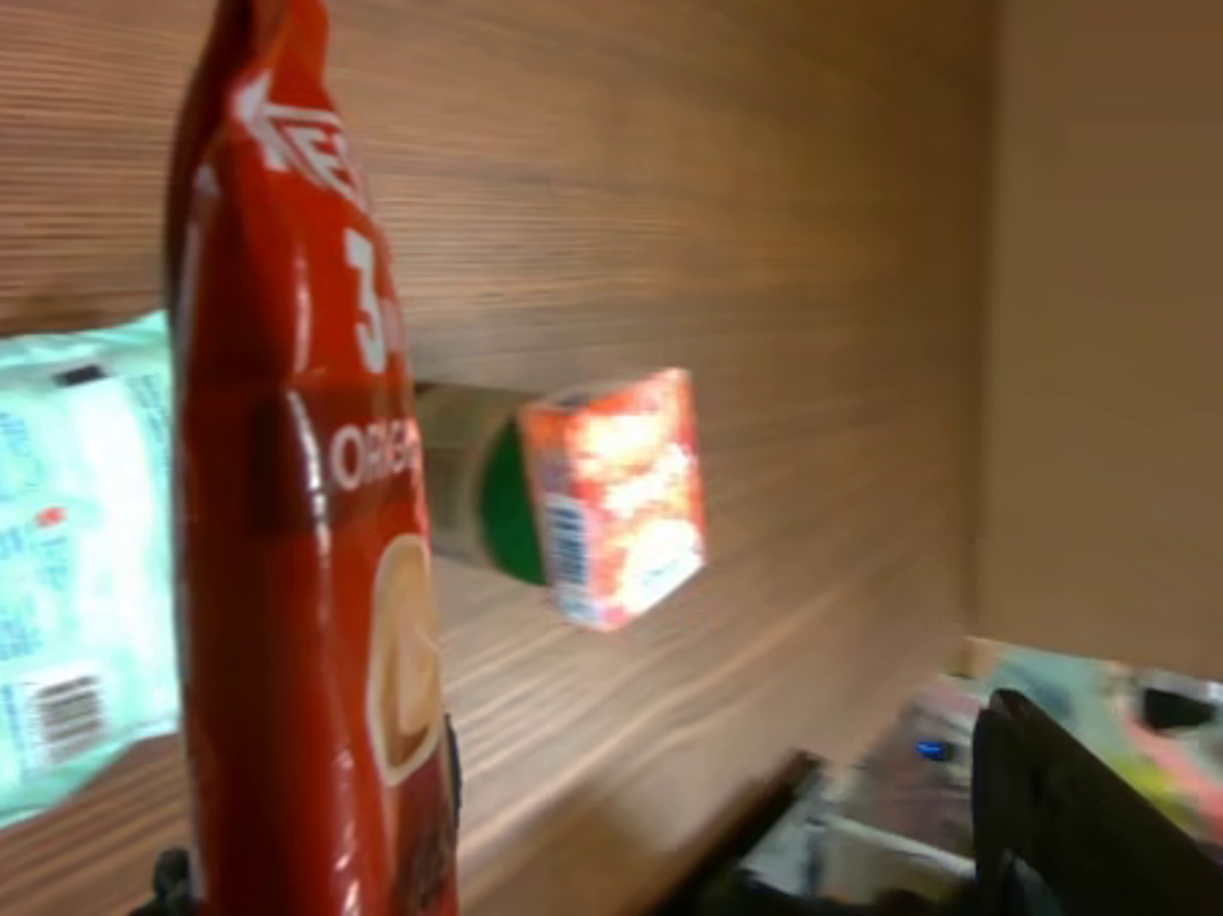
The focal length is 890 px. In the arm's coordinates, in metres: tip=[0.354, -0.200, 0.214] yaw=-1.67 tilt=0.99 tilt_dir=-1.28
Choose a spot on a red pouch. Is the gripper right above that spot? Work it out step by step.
Red pouch: at (305, 599)
Where the gripper would land: (44, 500)
Error right in the picture ≈ -0.042 m, ignoring height (the point only appears right of the landing spot because of the viewpoint)
Error up in the picture ≈ 0.026 m, ignoring height (the point only appears below the landing spot because of the viewpoint)
Picture right, in the arm's axes = (cos(yaw), sin(yaw)) = (cos(-1.67), sin(-1.67)) = (-0.099, -0.995)
Picture up, in the arm's axes = (-sin(yaw), cos(yaw)) = (0.995, -0.099)
Move = error right × picture right + error up × picture up = -0.042 × (-0.099, -0.995) + 0.026 × (0.995, -0.099) = (0.030, 0.039) m
New position = tip + move = (0.354, -0.200) + (0.030, 0.039) = (0.384, -0.161) m
Length of the move = √(0.030² + 0.039²) = 0.049 m
Lined up (within 0.02 m)? 0.049 ≥ 0.02, so no
